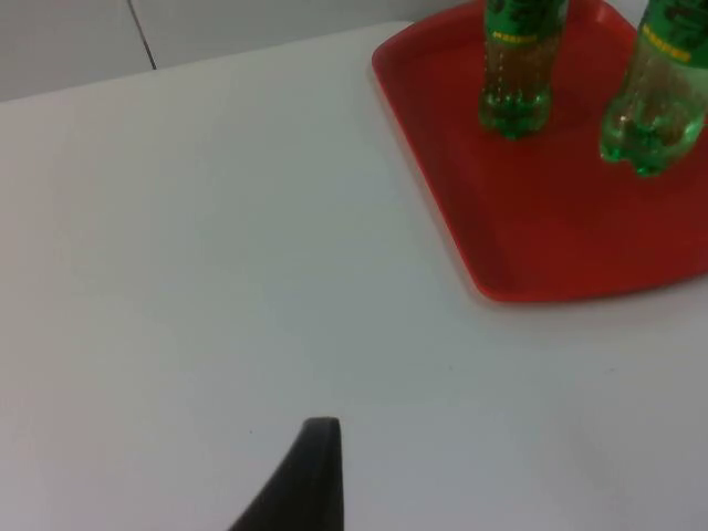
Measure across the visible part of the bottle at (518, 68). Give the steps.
Actual span ≈ 5.3 cm
Endpoints: (486, 66), (551, 70)
Span in pixels = sqrt((551 - 486)^2 + (70 - 66)^2) = 65 px
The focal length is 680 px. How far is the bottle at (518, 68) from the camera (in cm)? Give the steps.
Distance from the camera = focal length * actual span / span in pixels = 680 * 5.3 / 65 = 55.4 cm
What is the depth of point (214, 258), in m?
0.548
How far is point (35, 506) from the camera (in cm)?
42.9
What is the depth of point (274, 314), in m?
0.505
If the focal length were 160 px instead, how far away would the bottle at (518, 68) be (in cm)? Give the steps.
Distance from the camera = focal length * actual span / span in pixels = 160 * 5.3 / 65 = 13.0 cm
